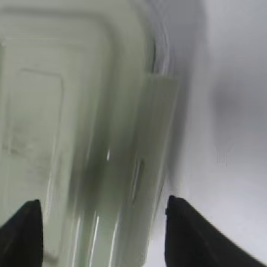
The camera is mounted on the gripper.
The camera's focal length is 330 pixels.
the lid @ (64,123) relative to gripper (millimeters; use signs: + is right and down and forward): (-16, -25, 35)
